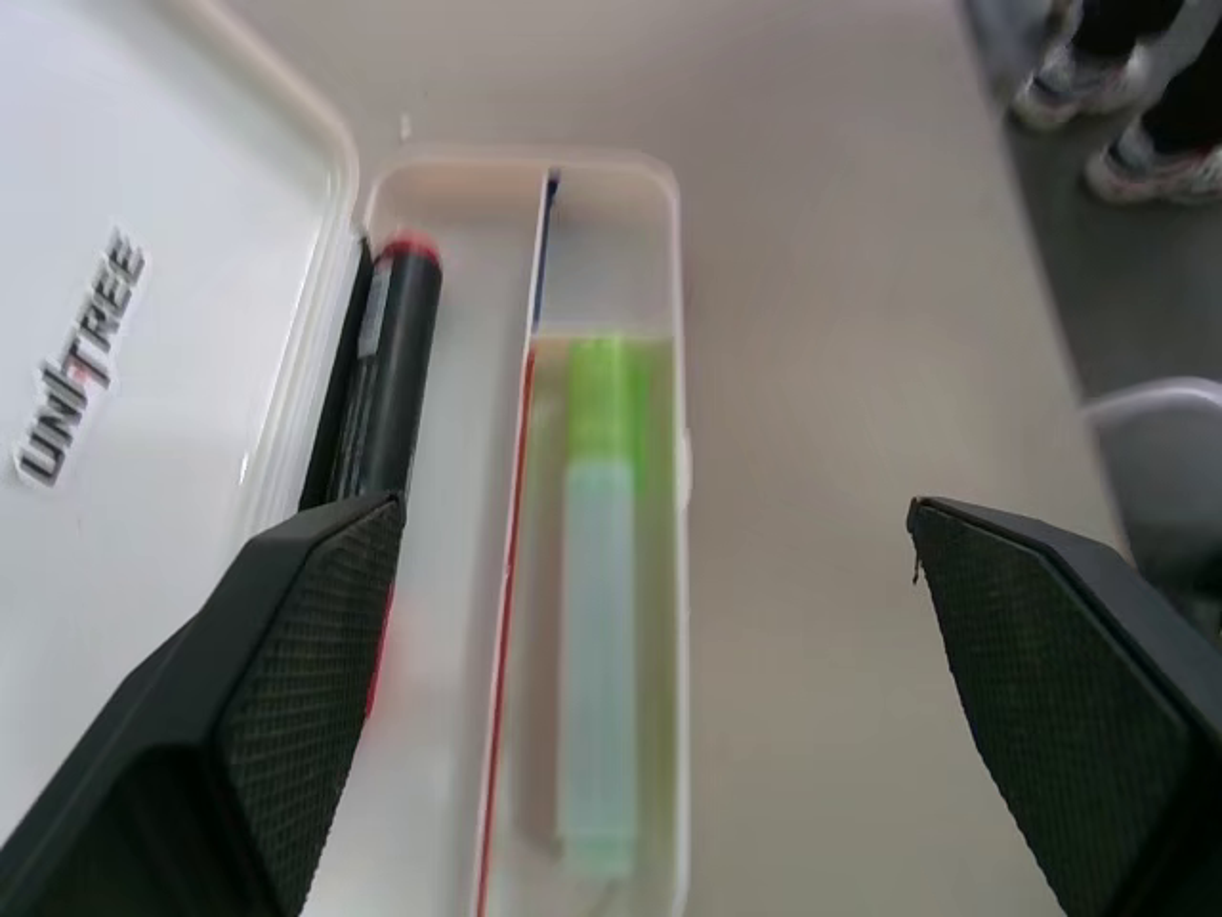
(1) Guess the length of the lime-green highlighter located at x=596, y=812. Answer in a sentence.
Solution: The length of the lime-green highlighter located at x=596, y=812 is about 13 cm.
(2) I want to know how far the lime-green highlighter located at x=596, y=812 is from the camera. Answer in a sentence.
Solution: The z-distance from the camera to the lime-green highlighter located at x=596, y=812 is 16 cm.
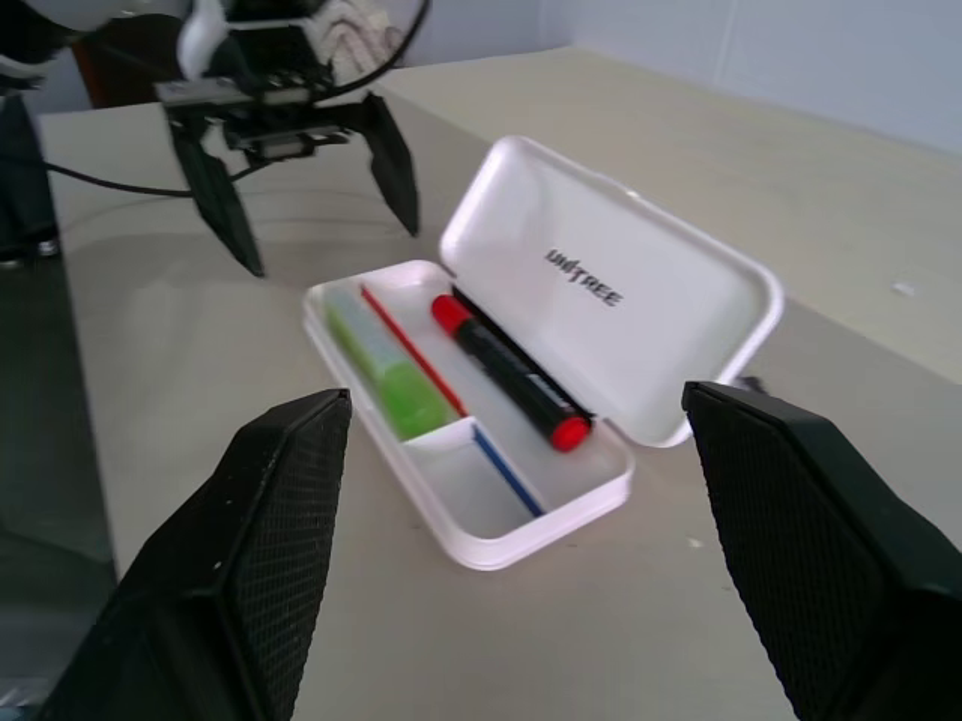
(3) I want to know how far the lime-green highlighter located at x=415, y=409 is from the camera. Answer in a sentence.
Solution: The z-distance from the camera to the lime-green highlighter located at x=415, y=409 is 29 cm.
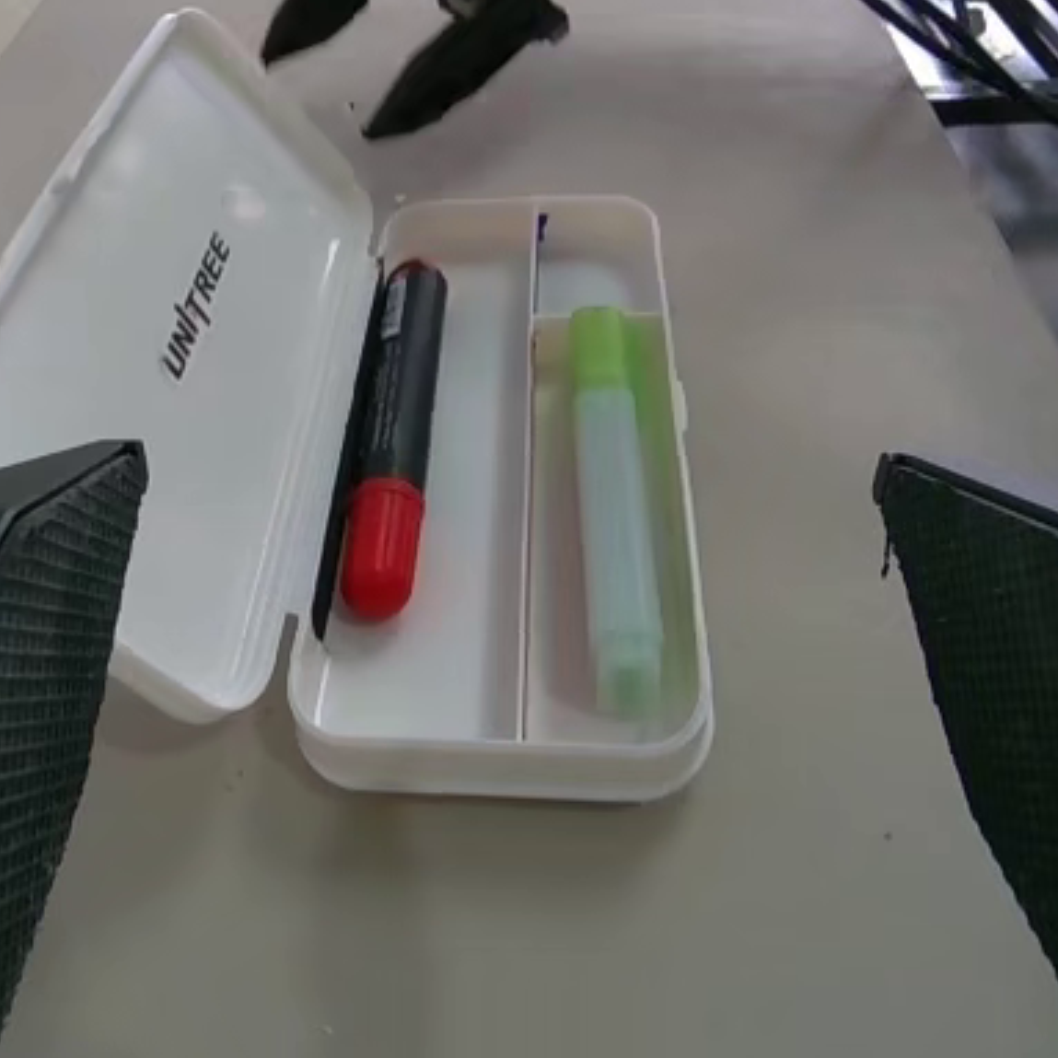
(4) I want to know how far the lime-green highlighter located at x=622, y=606 is from the camera. Answer in a sentence.
Solution: The z-distance from the camera to the lime-green highlighter located at x=622, y=606 is 24 cm.
